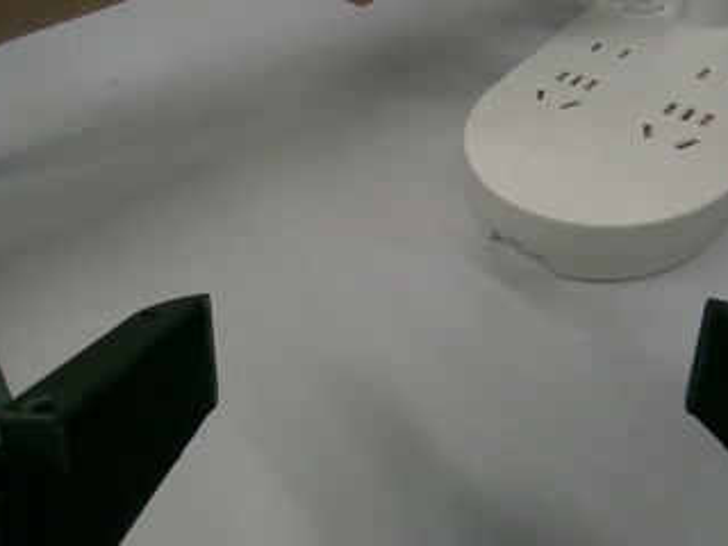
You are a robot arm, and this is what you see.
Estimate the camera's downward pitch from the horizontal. 50 degrees.
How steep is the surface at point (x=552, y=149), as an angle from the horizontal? 1 degree.
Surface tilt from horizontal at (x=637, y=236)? 86 degrees.
